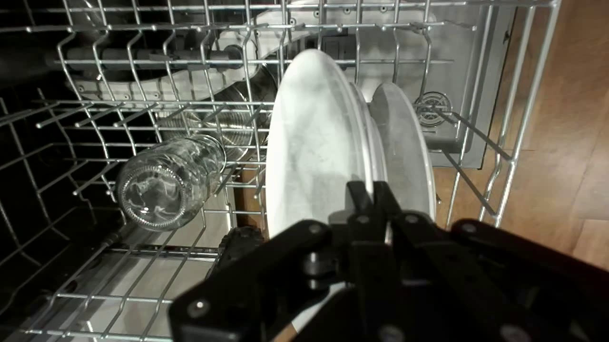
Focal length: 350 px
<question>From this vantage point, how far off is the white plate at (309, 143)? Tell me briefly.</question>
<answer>I'd estimate 28.0 centimeters.</answer>
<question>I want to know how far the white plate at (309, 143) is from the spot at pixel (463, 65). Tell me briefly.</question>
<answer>Around 58.8 centimeters.</answer>
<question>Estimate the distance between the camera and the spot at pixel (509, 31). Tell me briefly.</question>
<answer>That's 69.1 centimeters.</answer>
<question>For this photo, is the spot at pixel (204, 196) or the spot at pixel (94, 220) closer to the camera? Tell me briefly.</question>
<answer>the spot at pixel (204, 196)</answer>
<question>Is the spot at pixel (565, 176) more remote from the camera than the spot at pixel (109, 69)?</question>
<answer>yes</answer>
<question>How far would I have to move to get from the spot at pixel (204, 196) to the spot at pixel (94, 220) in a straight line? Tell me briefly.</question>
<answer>Somewhere around 30.1 centimeters.</answer>
